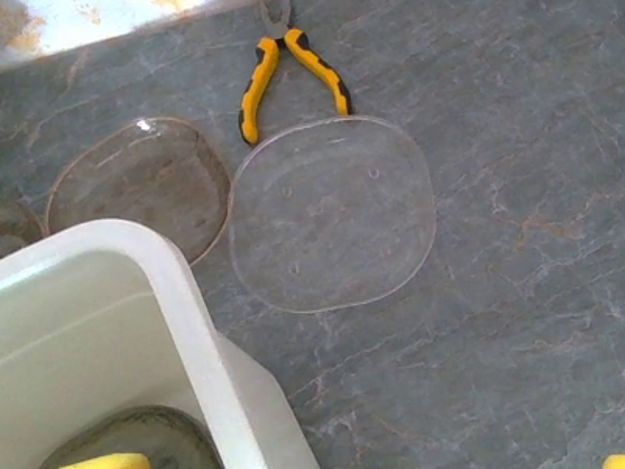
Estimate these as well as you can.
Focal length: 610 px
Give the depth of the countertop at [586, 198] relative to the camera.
39.5 centimeters
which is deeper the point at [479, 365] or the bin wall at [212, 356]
The point at [479, 365]
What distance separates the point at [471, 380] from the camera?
37.0 centimeters
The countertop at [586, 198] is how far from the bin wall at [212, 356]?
28.5 centimeters
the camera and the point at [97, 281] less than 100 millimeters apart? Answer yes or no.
No
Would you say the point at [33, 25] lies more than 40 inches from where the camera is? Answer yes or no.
No
